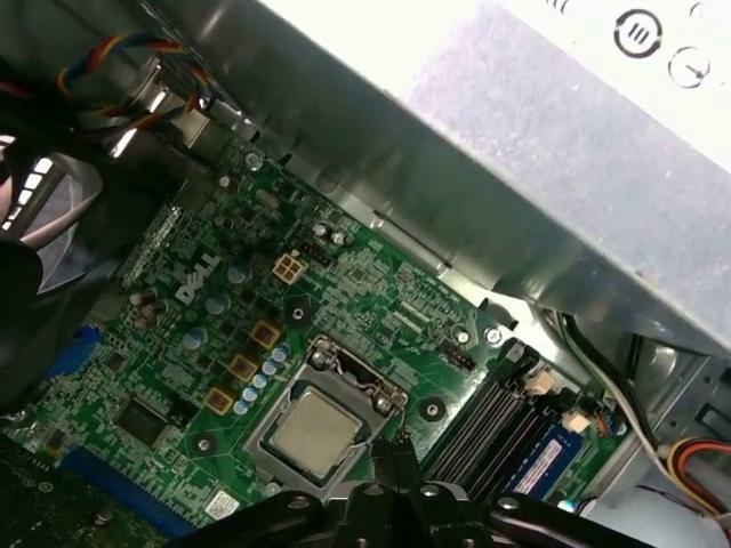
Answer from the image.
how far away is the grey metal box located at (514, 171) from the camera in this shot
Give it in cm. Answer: Approx. 6.2 centimetres
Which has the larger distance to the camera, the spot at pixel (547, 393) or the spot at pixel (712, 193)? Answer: The spot at pixel (547, 393)
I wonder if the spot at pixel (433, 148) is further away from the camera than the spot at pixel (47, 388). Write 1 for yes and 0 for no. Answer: 0
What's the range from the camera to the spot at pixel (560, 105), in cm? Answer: Approx. 6.1 centimetres
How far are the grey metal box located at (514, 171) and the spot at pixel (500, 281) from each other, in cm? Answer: Approx. 9.6 centimetres
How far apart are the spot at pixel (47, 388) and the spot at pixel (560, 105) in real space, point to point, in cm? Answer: Approx. 23.8 centimetres
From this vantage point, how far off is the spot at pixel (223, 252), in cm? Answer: Approx. 20.5 centimetres
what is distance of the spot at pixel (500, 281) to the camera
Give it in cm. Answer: Approx. 15.3 centimetres
